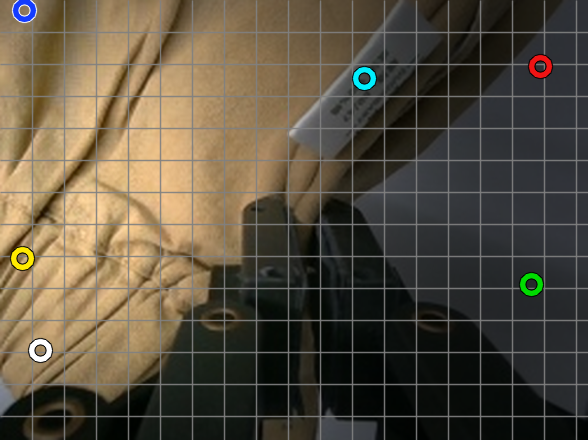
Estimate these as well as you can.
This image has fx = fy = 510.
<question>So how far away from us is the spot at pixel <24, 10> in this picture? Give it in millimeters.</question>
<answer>122</answer>
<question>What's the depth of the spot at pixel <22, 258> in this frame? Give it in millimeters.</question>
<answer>148</answer>
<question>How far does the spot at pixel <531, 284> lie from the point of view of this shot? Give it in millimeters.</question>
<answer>246</answer>
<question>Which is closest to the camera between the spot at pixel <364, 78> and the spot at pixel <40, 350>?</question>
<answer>spot at pixel <364, 78></answer>
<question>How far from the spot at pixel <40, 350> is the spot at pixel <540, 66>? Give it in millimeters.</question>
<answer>285</answer>
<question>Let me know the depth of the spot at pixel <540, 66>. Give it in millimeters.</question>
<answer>292</answer>
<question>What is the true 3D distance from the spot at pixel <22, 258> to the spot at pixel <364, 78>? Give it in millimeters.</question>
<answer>121</answer>
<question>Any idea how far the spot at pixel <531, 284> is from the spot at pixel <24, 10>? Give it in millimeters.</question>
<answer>232</answer>
